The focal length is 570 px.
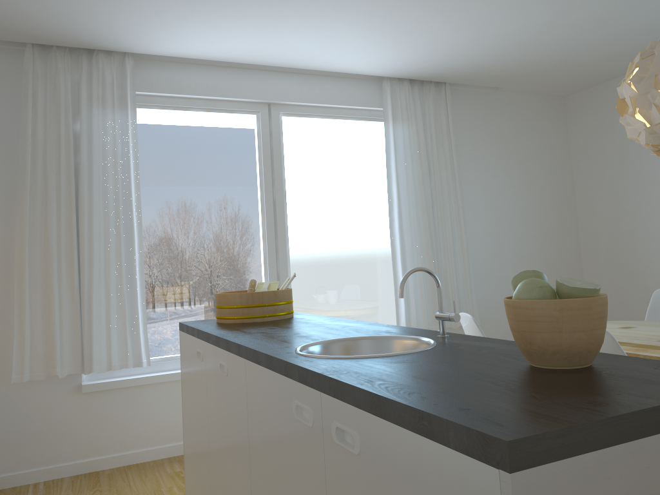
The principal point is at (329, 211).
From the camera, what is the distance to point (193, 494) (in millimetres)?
2625

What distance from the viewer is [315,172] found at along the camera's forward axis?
179 inches

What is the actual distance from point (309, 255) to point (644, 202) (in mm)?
2924

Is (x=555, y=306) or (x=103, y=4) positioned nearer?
(x=555, y=306)

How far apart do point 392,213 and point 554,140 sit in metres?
2.01

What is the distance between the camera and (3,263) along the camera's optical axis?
11.5 ft

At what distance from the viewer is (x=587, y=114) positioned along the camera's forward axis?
213 inches

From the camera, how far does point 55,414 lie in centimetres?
352

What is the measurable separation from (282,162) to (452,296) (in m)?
1.78

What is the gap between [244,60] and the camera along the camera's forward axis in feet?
13.5

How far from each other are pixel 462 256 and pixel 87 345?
297 cm

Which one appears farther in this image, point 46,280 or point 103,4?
point 46,280

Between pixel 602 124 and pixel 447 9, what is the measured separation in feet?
8.35

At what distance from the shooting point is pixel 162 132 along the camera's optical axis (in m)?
4.07

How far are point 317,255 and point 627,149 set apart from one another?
292 cm

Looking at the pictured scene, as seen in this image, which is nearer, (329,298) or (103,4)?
(103,4)

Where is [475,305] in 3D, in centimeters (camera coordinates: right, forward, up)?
(123, 482, -79)

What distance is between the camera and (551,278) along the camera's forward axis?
5.31 metres

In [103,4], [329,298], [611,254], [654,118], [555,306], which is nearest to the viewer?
[555,306]

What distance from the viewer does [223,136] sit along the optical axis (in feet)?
14.0

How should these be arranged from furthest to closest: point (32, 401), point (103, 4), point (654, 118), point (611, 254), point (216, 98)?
point (611, 254) > point (216, 98) > point (32, 401) > point (103, 4) > point (654, 118)

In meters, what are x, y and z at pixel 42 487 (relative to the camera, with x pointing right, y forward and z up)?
(-1.68, 3.34, -1.62)

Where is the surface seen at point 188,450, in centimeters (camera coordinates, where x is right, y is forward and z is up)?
(-67, 271, -113)
